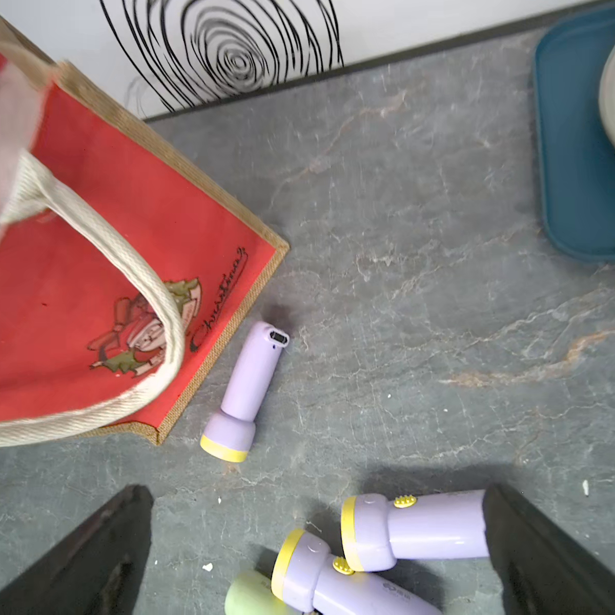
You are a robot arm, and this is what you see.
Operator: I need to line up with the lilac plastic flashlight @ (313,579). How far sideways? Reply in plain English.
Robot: For the lilac plastic flashlight @ (313,579): 0.5 centimeters left.
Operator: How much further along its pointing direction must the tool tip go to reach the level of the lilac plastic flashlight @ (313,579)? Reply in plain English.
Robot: The lilac plastic flashlight @ (313,579): 7.9 centimeters.
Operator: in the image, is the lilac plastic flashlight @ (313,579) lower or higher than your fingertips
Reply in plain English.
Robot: In the image, the lilac plastic flashlight @ (313,579) appears lower than the fingertips.
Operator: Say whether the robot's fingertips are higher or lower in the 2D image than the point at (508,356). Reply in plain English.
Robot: In the 2D image, the robot's fingertips appear lower than the point at (508,356).
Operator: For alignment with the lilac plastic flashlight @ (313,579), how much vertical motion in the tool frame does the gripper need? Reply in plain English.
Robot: Should be 19.2 centimeters down.
